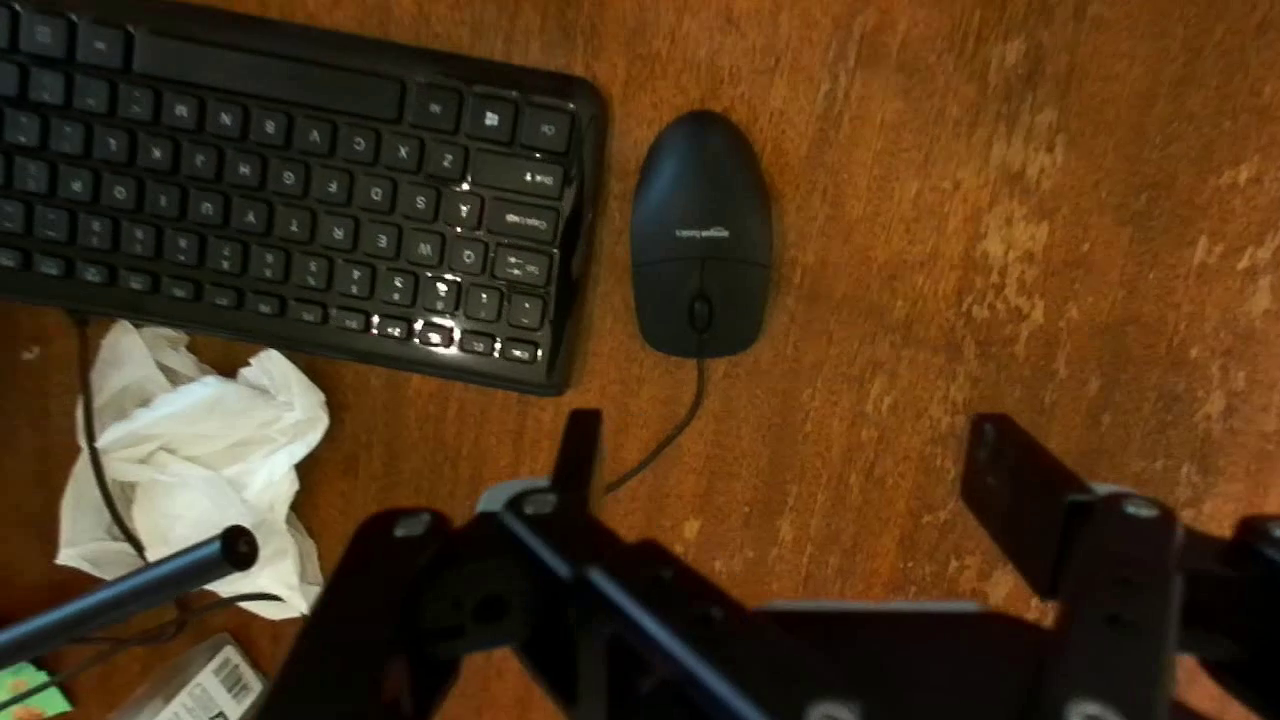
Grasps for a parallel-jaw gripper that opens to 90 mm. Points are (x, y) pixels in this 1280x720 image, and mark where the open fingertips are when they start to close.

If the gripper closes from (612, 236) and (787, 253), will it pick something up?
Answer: Yes

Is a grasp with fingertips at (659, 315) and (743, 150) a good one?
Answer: No

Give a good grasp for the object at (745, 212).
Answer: [[609, 237], [792, 233]]

